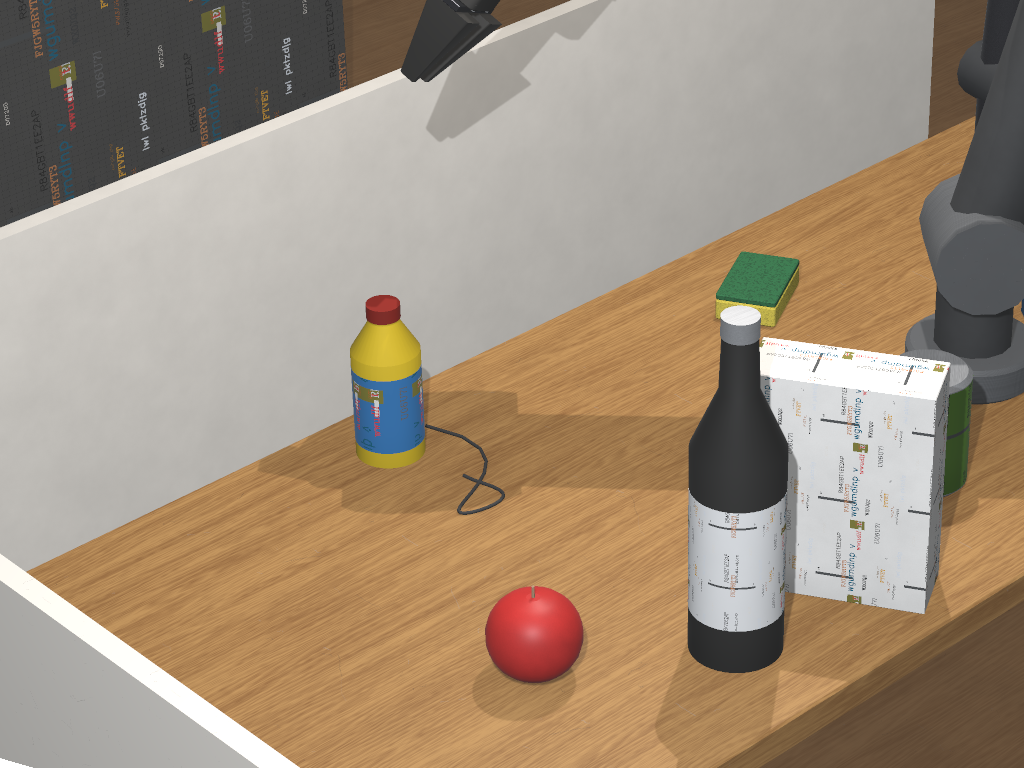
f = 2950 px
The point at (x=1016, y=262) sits 2.58 meters from the camera.
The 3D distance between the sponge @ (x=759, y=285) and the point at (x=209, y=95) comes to 1.83 meters.
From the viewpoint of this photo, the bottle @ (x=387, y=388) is 2.54 meters away.
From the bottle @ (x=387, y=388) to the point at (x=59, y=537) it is 0.48 meters.
